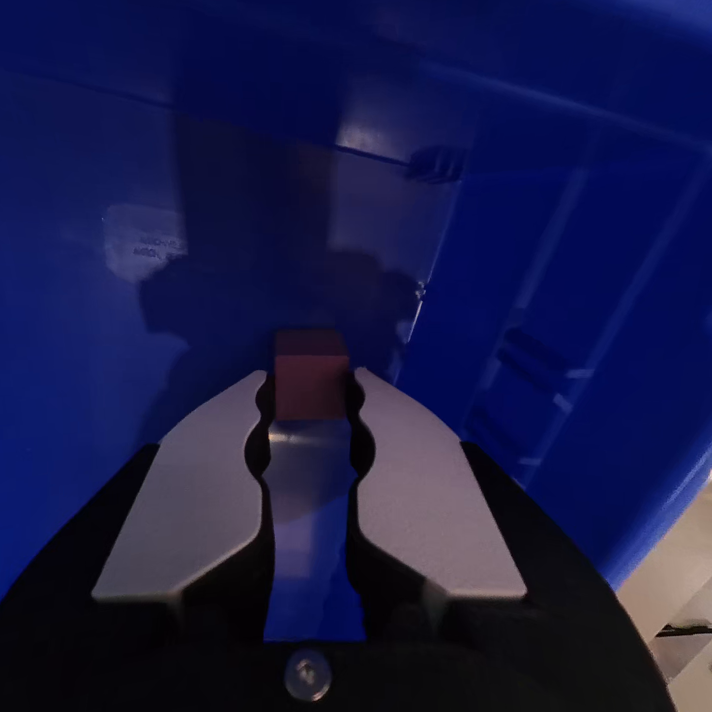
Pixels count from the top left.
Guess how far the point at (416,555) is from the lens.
Depth: 3in.
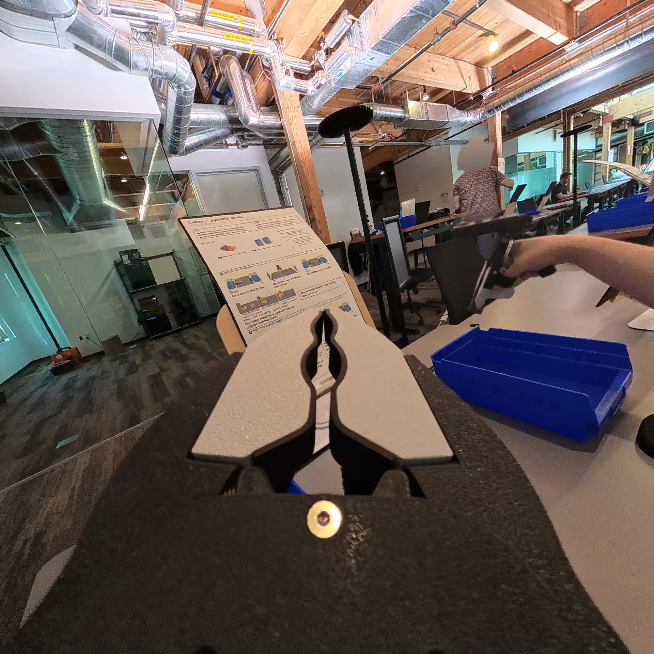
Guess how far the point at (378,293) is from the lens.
Depth: 93in.
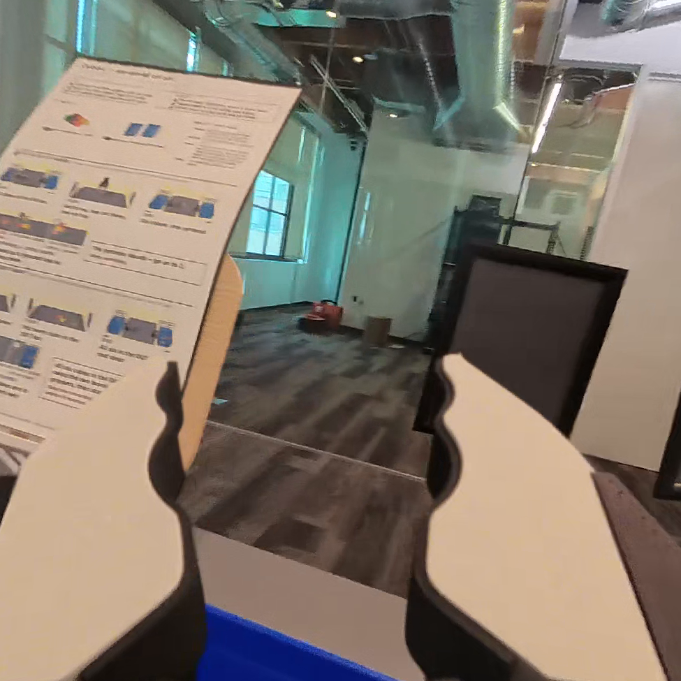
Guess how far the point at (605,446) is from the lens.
Depth: 155in.
